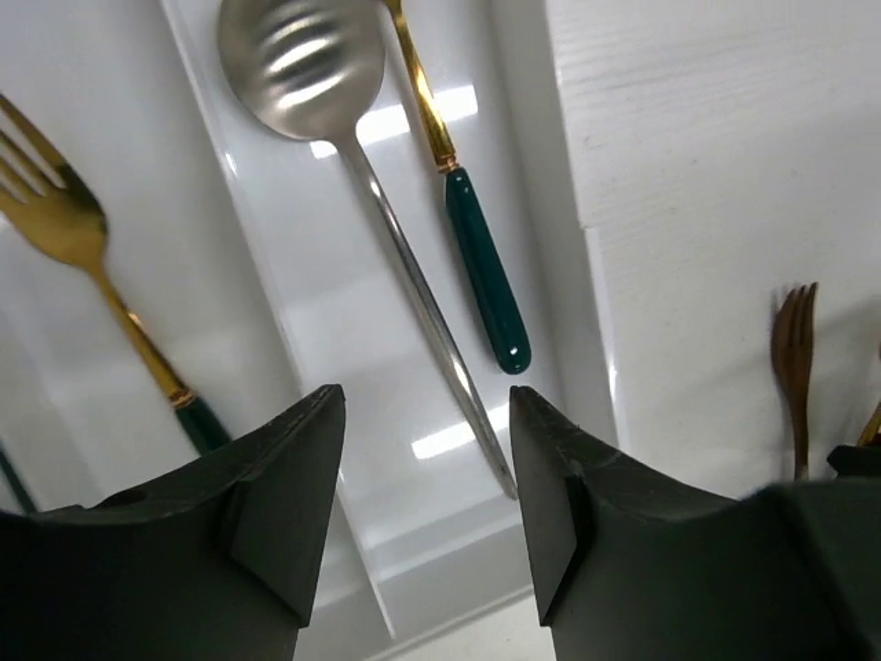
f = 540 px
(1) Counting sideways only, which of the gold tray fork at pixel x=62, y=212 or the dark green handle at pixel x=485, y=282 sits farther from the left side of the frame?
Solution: The dark green handle.
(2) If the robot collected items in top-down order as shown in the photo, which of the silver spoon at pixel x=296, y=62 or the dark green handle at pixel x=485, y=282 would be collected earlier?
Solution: The silver spoon.
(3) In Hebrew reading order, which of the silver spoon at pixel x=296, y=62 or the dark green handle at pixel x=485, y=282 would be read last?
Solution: The silver spoon.
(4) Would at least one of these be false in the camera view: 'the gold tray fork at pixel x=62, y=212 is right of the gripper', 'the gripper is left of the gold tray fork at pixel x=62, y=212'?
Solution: Yes.
